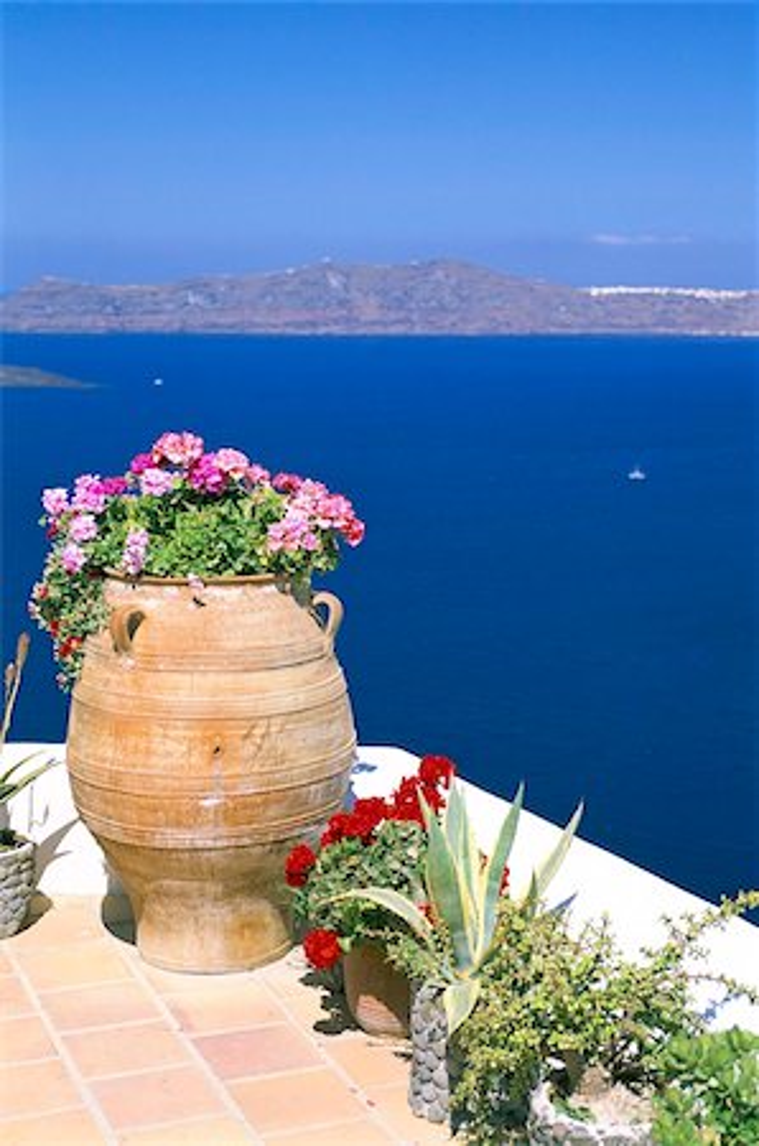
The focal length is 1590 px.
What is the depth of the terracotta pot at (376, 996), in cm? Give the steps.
Opposite edges: (371, 940), (382, 1039)
Physical span ≈ 22.2 cm
Apparent span = √((382 - 371)² + (1039 - 940)²) = 100 px
Depth = focal length × physical span / apparent span = 1590 × 22.2 / 100 = 353.0 cm
